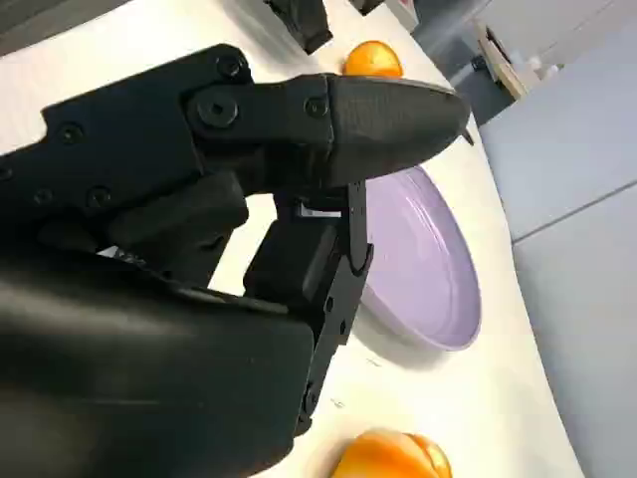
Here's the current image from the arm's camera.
Question: Is the spot at <223, 282> less than 400mm away from where the picture was taken? True or false?
Answer: true

